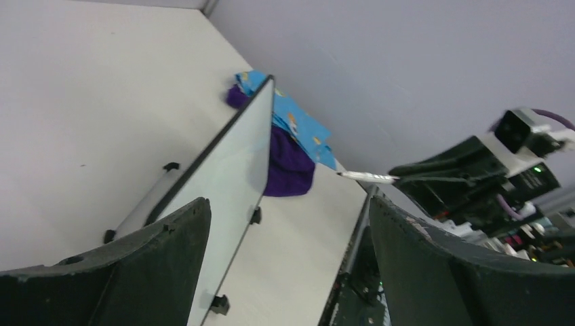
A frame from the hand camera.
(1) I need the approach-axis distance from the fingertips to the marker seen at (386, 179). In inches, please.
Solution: Approximately 4.3 in
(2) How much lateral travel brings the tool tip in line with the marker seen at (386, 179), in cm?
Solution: Right 10.6 cm
